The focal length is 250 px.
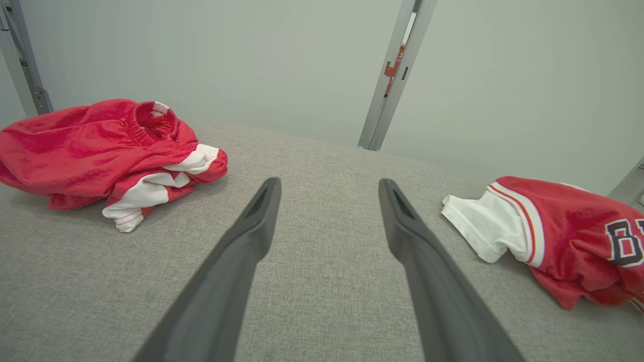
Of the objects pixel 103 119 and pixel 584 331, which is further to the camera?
pixel 103 119

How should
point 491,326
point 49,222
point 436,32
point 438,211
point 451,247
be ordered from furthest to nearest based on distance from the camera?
point 436,32 → point 438,211 → point 451,247 → point 49,222 → point 491,326

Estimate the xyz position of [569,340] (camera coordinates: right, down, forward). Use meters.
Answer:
(0.227, 0.155, 0.209)

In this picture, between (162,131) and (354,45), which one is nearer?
(162,131)

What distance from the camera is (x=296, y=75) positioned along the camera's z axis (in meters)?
0.680

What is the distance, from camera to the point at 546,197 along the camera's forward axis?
275 millimetres

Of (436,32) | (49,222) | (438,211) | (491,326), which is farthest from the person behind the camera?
(436,32)

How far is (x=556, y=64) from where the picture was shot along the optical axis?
644mm

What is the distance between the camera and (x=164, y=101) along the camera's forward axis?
714mm

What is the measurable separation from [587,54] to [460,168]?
447 mm

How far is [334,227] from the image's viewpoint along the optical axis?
0.263m

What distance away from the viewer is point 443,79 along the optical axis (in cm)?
67.6

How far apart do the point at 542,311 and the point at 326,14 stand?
68.0 centimetres

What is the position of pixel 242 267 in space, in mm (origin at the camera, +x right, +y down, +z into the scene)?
(-23, 27, 70)

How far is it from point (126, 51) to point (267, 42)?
39.0 centimetres

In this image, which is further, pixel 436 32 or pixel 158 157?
pixel 436 32

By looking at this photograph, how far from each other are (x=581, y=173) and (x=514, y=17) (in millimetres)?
615

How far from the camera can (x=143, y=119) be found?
33.3 cm

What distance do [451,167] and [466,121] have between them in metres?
0.153

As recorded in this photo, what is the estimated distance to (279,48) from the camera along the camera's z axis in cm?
64.4

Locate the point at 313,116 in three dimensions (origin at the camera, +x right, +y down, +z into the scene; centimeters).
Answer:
(-2.7, -16.7, 73.8)

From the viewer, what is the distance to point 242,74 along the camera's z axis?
2.224ft

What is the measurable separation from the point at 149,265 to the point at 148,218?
0.053 meters
